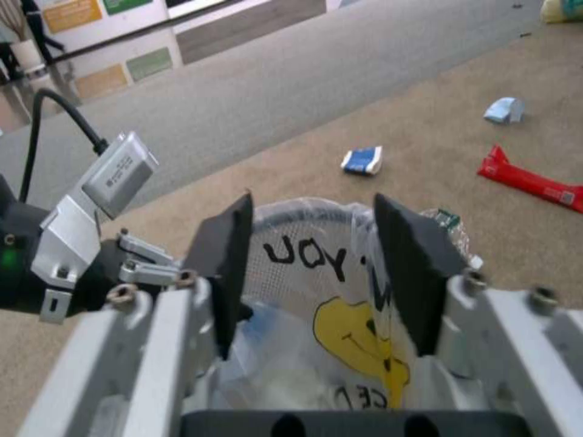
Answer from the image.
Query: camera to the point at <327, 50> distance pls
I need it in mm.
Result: 2100
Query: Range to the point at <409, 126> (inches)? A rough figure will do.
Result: 42
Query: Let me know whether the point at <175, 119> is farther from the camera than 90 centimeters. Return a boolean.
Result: true
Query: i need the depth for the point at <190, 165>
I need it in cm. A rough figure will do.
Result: 127
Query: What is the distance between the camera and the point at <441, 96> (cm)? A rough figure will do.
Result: 118
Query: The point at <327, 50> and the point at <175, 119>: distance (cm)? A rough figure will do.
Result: 111
